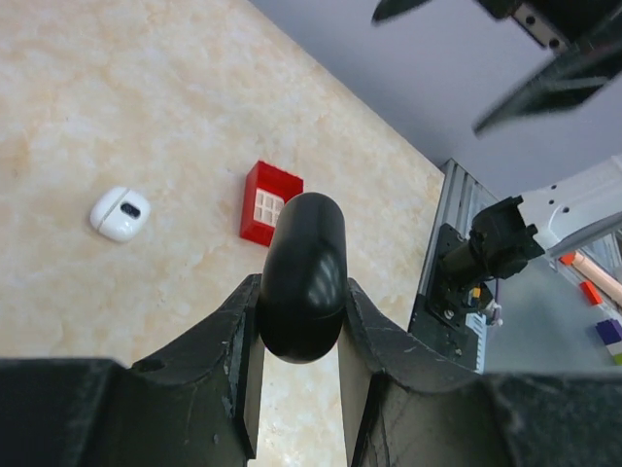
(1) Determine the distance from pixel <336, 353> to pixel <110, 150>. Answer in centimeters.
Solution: 32.6 centimetres
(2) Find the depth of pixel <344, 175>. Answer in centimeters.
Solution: 64.3 centimetres
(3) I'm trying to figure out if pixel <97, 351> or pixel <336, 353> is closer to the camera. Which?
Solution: pixel <97, 351>
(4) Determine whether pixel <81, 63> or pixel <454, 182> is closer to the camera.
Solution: pixel <81, 63>
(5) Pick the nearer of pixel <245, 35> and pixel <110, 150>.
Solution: pixel <110, 150>
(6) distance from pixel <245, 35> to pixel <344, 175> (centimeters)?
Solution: 29.2 centimetres
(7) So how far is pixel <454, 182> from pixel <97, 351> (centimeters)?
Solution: 70.0 centimetres
